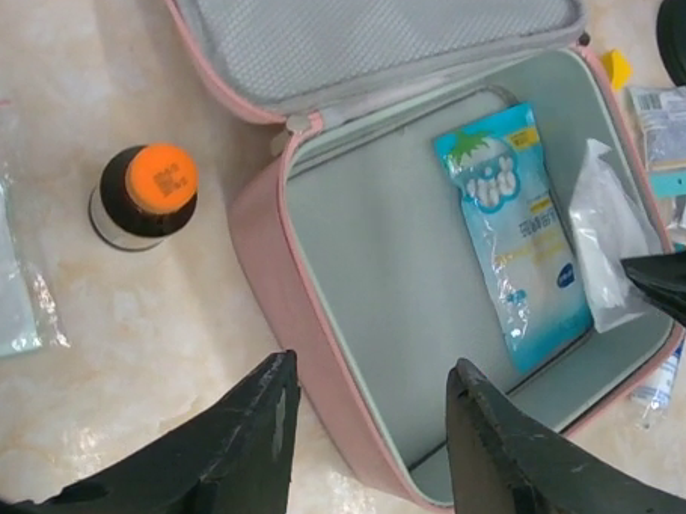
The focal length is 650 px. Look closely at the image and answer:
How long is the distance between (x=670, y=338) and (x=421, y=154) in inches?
8.37

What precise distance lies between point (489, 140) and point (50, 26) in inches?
11.16

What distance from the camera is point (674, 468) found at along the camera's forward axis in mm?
542

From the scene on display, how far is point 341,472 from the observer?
0.409 metres

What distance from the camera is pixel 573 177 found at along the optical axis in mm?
476

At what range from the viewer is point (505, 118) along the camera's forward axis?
0.471 metres

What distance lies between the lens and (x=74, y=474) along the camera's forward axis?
1.126ft

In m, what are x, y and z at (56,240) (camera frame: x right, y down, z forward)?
(-0.153, -0.009, 0.353)

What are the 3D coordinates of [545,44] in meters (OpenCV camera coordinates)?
(0.122, -0.127, 0.393)

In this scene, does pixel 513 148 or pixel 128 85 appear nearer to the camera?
pixel 128 85

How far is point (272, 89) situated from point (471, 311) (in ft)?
0.695

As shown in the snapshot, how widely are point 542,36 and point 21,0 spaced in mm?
292

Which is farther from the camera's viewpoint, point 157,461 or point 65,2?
point 65,2

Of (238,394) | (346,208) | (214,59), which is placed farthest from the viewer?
(346,208)

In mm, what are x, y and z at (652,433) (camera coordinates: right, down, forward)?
(262, 150, 534)

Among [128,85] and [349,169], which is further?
[349,169]

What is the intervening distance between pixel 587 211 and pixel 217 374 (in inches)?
9.04

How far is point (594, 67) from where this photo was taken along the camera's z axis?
0.427 metres

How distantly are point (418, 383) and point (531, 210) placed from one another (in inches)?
5.91

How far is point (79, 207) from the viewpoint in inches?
14.16

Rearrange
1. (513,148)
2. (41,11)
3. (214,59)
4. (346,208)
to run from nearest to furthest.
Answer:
(214,59)
(41,11)
(346,208)
(513,148)

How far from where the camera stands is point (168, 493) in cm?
7.3

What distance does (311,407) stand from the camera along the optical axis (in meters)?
0.406
